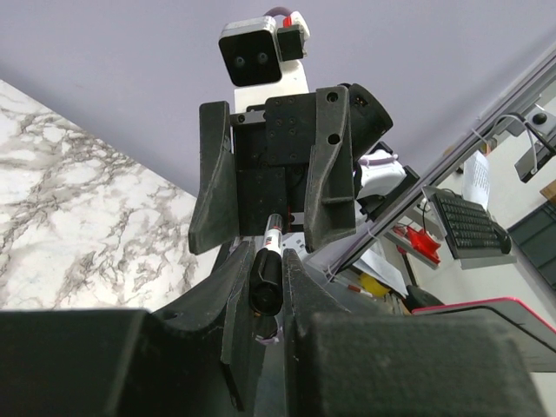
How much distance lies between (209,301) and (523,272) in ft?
9.26

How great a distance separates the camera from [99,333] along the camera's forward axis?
0.04 m

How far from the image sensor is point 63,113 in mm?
811

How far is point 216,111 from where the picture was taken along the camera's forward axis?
24.2cm

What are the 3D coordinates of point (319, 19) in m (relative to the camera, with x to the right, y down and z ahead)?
(0.075, -0.374, 0.654)

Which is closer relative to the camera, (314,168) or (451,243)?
(314,168)

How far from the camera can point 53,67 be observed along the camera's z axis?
75.7 centimetres

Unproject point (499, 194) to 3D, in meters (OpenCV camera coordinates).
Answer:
(1.783, -0.151, 2.747)

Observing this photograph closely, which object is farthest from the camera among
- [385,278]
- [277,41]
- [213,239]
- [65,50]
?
[385,278]

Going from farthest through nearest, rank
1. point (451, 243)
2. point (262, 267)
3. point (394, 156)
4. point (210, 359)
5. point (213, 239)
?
point (451, 243) → point (394, 156) → point (213, 239) → point (262, 267) → point (210, 359)

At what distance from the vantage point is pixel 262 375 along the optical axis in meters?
0.62

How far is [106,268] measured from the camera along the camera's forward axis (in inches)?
22.99

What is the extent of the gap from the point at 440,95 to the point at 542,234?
222.6 centimetres

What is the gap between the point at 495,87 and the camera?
0.69 meters

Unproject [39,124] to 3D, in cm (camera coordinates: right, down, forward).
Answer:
(-51.8, -18.9, 72.4)

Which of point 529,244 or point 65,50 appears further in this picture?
point 529,244

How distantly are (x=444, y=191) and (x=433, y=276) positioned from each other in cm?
245.0

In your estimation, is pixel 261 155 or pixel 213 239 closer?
pixel 213 239

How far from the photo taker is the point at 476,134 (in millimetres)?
709

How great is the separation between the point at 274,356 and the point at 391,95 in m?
0.58

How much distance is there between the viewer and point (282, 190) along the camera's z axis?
0.25 m

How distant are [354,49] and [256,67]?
500 millimetres

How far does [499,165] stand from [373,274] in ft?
8.41
